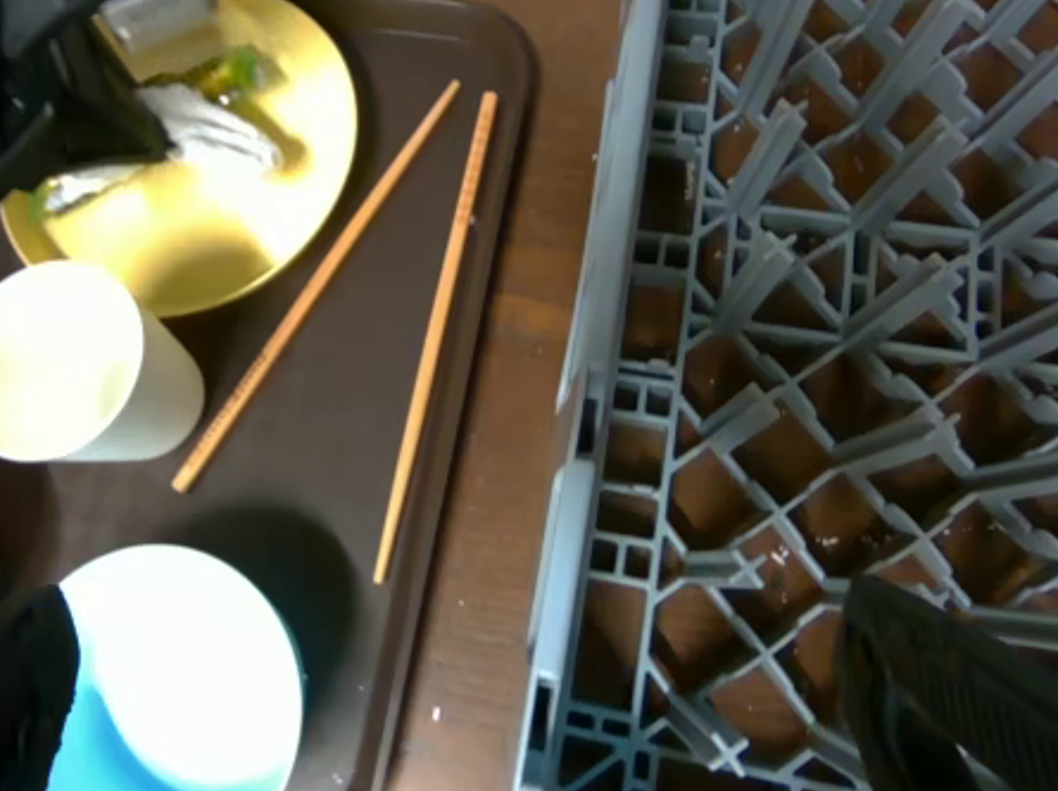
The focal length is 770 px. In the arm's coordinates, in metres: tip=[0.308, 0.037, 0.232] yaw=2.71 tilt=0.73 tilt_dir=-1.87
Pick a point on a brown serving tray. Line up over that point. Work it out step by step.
Brown serving tray: at (281, 511)
Spot straight below the gripper: (508, 617)
Error right in the picture ~ -0.099 m
Error up in the picture ~ 0.043 m
Picture right, in the arm's axes = (cos(yaw), sin(yaw)) = (cos(2.71), sin(2.71)) = (-0.908, 0.418)
Picture up, in the arm's axes = (-sin(yaw), cos(yaw)) = (-0.418, -0.908)
Move = error right * picture right + error up * picture up = -0.099 * (-0.908, 0.418) + 0.043 * (-0.418, -0.908) = (0.072, -0.080) m
Goal = tip + move = (0.308, 0.037) + (0.072, -0.080) = (0.380, -0.043) m
Distance to move = sqrt(0.072**2 + (-0.080)**2) = 0.108 m
Lined up before the move (within 0.02 m)? 0.108 >= 0.02, so no
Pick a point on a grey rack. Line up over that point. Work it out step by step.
Grey rack: at (914, 295)
Spot straight below the gripper: (508, 617)
Error right in the picture ~ 0.146 m
Error up in the picture ~ 0.108 m
Picture right, in the arm's axes = (cos(yaw), sin(yaw)) = (cos(2.71), sin(2.71)) = (-0.908, 0.418)
Picture up, in the arm's axes = (-sin(yaw), cos(yaw)) = (-0.418, -0.908)
Move = error right * picture right + error up * picture up = 0.146 * (-0.908, 0.418) + 0.108 * (-0.418, -0.908) = (-0.178, -0.037) m
Goal = tip + move = (0.308, 0.037) + (-0.178, -0.037) = (0.130, 0.000) m
Distance to move = sqrt((-0.178)**2 + (-0.037)**2) = 0.182 m
Lined up before the move (within 0.02 m)? 0.182 >= 0.02, so no
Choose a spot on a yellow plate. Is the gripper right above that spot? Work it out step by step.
Yellow plate: at (196, 231)
Spot straight below the gripper: (508, 617)
Error right in the picture ~ -0.149 m
Error up in the picture ~ 0.180 m
Picture right, in the arm's axes = (cos(yaw), sin(yaw)) = (cos(2.71), sin(2.71)) = (-0.908, 0.418)
Picture up, in the arm's axes = (-sin(yaw), cos(yaw)) = (-0.418, -0.908)
Move = error right * picture right + error up * picture up = -0.149 * (-0.908, 0.418) + 0.180 * (-0.418, -0.908) = (0.060, -0.226) m
Goal = tip + move = (0.308, 0.037) + (0.060, -0.226) = (0.368, -0.189) m
Distance to move = sqrt(0.060**2 + (-0.226)**2) = 0.234 m
Lined up (within 0.02 m)? 0.234 >= 0.02, so no
